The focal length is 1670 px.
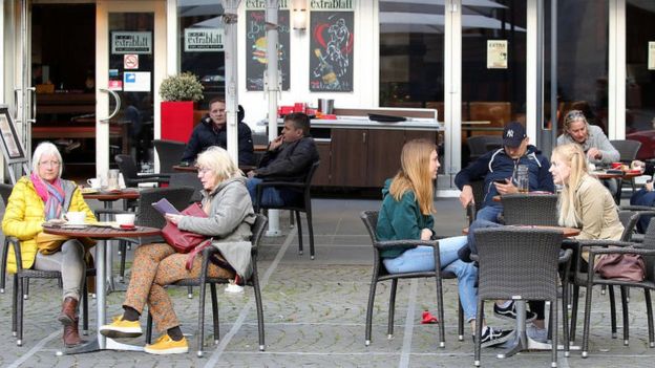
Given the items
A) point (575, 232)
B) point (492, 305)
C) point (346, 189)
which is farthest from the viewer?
point (346, 189)

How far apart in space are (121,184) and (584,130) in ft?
15.7

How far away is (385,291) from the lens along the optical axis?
12.9 meters

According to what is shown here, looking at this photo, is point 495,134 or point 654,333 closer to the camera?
point 654,333

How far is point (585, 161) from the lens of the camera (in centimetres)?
1071

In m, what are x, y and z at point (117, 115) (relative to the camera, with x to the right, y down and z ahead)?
(-2.85, -0.92, 22.61)

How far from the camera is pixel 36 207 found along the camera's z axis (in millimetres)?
10869

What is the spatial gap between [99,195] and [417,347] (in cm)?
344

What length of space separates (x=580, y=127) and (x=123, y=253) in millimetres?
4650

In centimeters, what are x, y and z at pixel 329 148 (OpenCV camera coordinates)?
(2, -45, 2097)

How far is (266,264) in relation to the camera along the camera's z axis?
47.9ft

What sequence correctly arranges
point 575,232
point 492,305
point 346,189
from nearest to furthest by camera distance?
point 575,232, point 492,305, point 346,189

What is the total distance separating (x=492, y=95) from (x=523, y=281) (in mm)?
12407

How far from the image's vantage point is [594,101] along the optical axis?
21.7 metres

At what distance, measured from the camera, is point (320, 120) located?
2097 centimetres

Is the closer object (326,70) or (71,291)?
(71,291)

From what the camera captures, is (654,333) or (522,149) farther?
(522,149)

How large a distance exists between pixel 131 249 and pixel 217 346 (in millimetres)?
5314

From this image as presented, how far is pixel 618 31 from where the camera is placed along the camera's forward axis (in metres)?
21.7

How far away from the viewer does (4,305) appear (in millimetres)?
12191

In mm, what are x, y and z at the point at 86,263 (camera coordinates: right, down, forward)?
(-1553, 514, 10763)

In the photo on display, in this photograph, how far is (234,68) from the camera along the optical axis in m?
14.5

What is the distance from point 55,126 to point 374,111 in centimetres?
566
